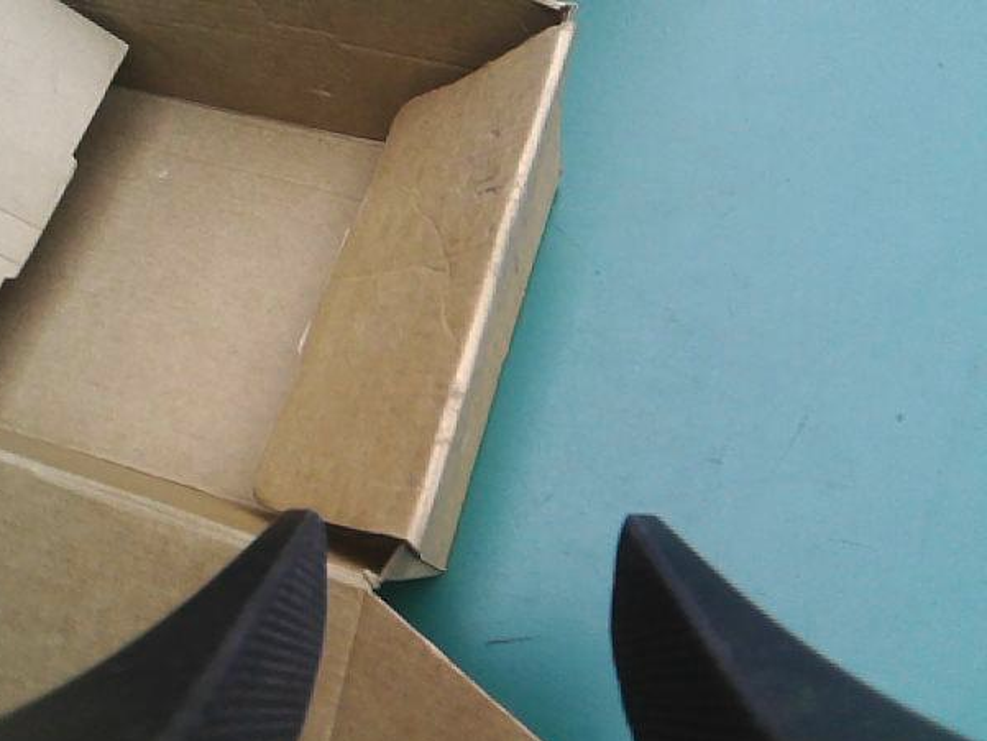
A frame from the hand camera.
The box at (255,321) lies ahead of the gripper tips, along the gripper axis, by 236 millimeters.
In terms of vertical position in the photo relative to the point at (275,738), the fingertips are further up.
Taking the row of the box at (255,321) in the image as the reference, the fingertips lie below it.
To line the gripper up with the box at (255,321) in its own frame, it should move 92 millimeters left and 39 millimeters down.
